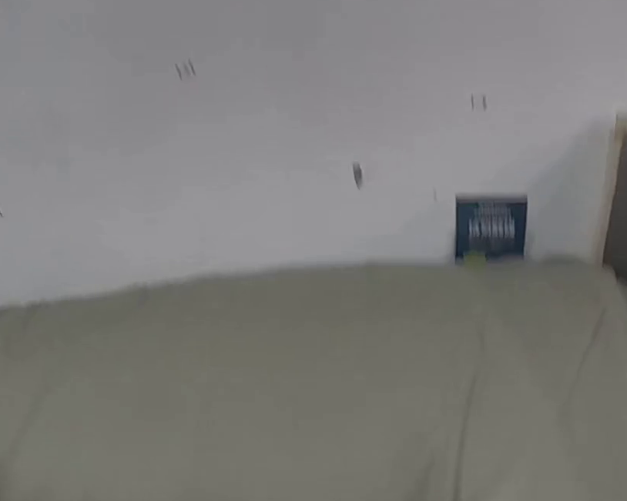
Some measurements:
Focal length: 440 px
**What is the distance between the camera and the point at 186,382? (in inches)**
Roughly 24.8 inches.

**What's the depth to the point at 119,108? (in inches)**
37.1 inches.

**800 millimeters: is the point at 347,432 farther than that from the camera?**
nope

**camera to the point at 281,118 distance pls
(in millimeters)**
Somewhere near 945 millimeters.

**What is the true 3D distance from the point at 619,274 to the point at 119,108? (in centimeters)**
114.8 centimeters or so.

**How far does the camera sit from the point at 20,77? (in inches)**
35.6 inches, roughly.

